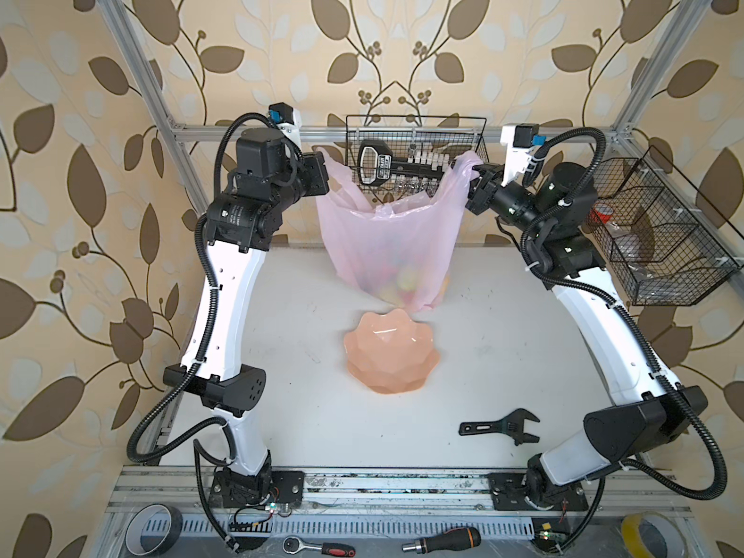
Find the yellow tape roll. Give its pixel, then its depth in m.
(650, 537), 0.704 m
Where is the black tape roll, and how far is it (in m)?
(150, 529), 0.715 m
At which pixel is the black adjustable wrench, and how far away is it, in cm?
(513, 423), 83.7 cm
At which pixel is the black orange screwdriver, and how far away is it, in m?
(455, 537), 0.690 m
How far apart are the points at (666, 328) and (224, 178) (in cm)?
122.7
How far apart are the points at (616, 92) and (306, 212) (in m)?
0.905
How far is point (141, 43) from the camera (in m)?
0.794
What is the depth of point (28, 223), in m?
0.566
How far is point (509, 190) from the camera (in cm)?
56.2
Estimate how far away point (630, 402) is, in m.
0.433
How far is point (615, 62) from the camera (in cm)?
80.9
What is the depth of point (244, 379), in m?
0.491
